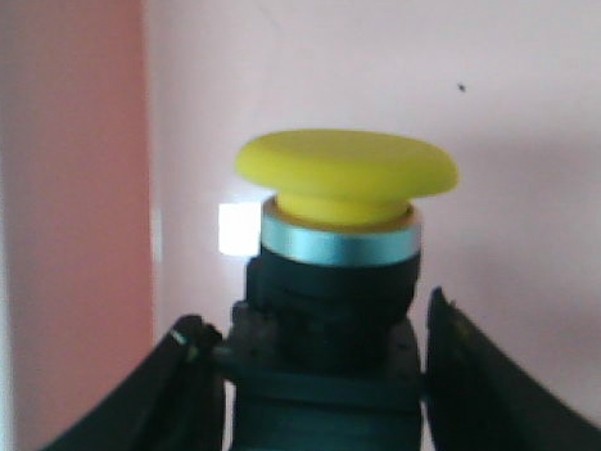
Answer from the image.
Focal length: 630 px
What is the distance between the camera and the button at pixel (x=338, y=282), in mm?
99 mm
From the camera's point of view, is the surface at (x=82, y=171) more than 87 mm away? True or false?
True
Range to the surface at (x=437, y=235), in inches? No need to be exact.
10 in
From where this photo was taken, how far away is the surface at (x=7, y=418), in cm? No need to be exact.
18 cm
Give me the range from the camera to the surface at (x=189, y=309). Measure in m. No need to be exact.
0.27 m
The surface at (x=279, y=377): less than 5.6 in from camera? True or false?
True
